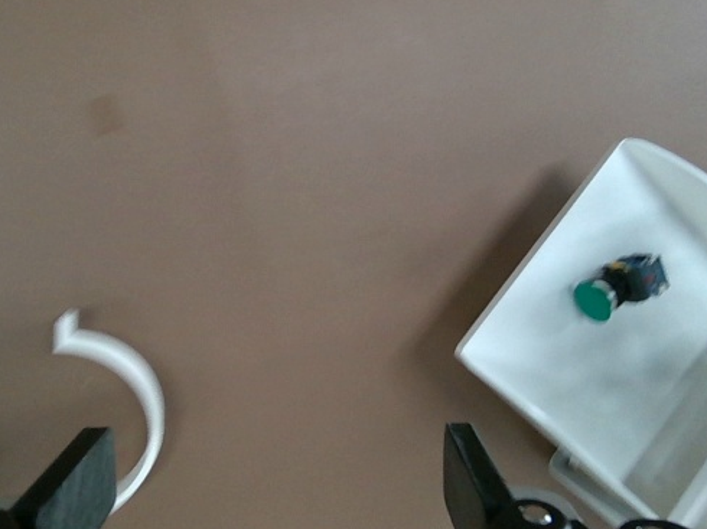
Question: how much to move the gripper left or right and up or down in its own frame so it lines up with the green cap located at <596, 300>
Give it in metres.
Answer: right: 0.261 and down: 0.034

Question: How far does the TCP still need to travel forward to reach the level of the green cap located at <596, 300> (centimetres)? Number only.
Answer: 33.6

